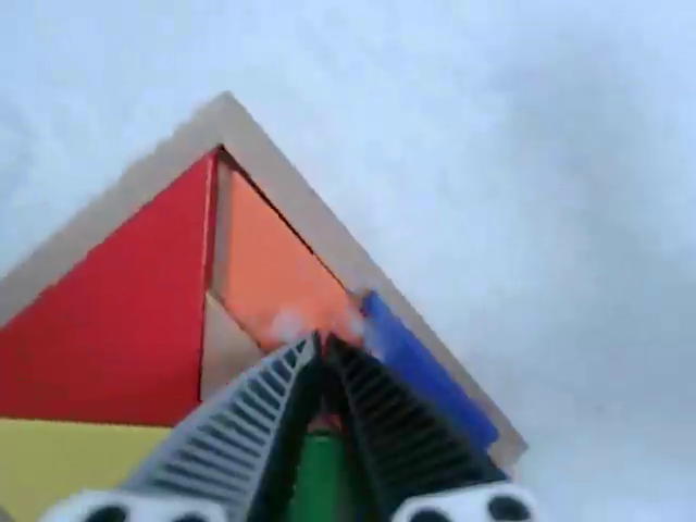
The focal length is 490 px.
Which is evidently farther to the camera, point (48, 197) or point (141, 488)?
point (48, 197)

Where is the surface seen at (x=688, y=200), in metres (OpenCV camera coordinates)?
(0.084, -0.013, 0.119)

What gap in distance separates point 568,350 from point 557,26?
7.6 centimetres

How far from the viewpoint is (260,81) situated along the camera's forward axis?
10.9 centimetres

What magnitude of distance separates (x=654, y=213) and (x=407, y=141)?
0.062 metres

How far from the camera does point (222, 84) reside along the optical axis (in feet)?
0.358

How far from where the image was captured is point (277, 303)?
0.374 feet

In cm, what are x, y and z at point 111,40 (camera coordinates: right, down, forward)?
(-4.9, -4.6, 10.8)

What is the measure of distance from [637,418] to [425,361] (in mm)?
59

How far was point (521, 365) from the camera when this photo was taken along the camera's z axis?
121 millimetres

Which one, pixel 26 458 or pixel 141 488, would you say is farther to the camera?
pixel 26 458

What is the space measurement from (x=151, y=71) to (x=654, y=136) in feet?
0.380

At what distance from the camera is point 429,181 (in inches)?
4.53

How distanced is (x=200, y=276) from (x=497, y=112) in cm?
7.7

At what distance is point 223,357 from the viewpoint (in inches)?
4.48

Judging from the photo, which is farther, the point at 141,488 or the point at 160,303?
the point at 160,303

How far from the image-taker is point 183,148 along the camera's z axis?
11.0 cm

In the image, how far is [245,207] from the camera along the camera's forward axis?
4.37 inches

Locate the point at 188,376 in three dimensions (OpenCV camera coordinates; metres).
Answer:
(-0.034, 0.028, 0.114)

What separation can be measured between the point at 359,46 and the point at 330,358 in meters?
0.071

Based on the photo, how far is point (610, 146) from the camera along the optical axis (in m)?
0.116
